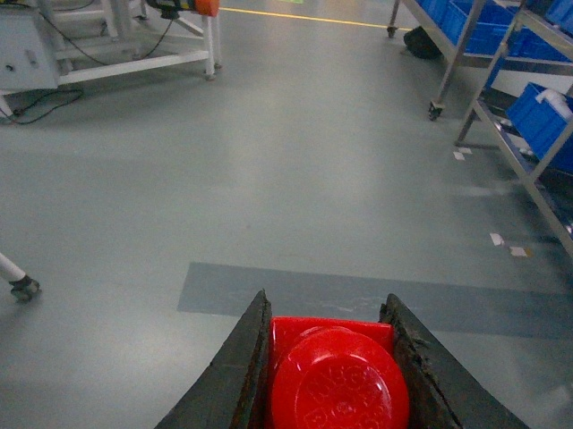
distance from camera to the red block at pixel x=336, y=380? Give it in feet. Return JSON.
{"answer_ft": 0.2}
How much distance separates the camera from the spot at pixel x=299, y=403? Give it in feet. Return JSON.
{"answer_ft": 0.2}
Estimate the distance between the camera and the spot at pixel x=134, y=68. Give it in feet. Return JSON.
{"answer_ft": 6.5}
Depth to the spot at pixel x=523, y=280, please. Give it in feet. Return JSON.
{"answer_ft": 4.4}
What's the depth of the spot at pixel x=549, y=196 in this frame? Give it in feet. Return JSON.
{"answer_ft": 4.4}
